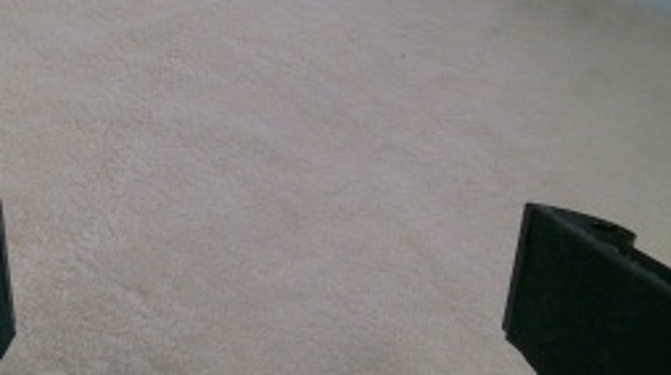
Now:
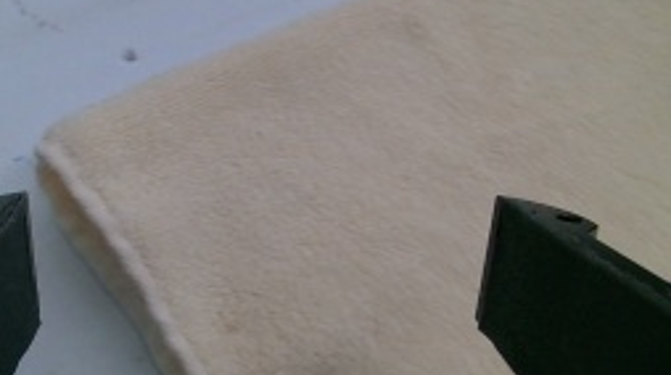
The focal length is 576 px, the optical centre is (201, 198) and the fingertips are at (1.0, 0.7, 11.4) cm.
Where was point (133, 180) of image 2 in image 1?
out of view
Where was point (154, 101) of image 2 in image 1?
out of view
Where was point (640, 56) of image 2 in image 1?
out of view
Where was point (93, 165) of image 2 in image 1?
out of view
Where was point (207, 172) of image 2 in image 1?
out of view
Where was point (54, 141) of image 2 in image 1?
out of view
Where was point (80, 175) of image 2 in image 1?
out of view
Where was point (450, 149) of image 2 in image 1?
[92, 44]
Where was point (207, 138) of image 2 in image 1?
out of view
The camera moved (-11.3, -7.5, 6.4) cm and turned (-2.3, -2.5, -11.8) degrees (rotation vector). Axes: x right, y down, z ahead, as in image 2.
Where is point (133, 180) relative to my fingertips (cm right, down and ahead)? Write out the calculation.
Same point in image 1: out of view, so can't triangulate
Depth by eye ≈ 17.4 cm
Right of the camera = (x - centre x) · depth / focal length = (133 - 201) · 17.4 / 576 = -2.1 cm
Down from the camera = (y - centre y) · depth / focal length = (180 - 198) · 17.4 / 576 = -0.5 cm
From the fingertips = (right, down, depth) - fingertips = (-2.1, -0.5, 17.4) - (1.0, 0.7, 11.4) = (-3.1, -1.2, 6.0) cm
Is that point where the fingertips would close? no
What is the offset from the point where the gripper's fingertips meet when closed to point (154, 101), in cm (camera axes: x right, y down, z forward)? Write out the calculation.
Same point in image 1: out of view, so can't triangulate
Depth by eye ≈ 19.2 cm
Right of the camera = (x - centre x) · depth / focal length = (154 - 201) · 19.2 / 576 = -1.6 cm
Down from the camera = (y - centre y) · depth / focal length = (101 - 198) · 19.2 / 576 = -3.2 cm
From the fingertips = (right, down, depth) - fingertips = (-1.6, -3.2, 19.2) - (1.0, 0.7, 11.4) = (-2.6, -3.9, 7.8) cm
Is that point where the fingertips would close? no
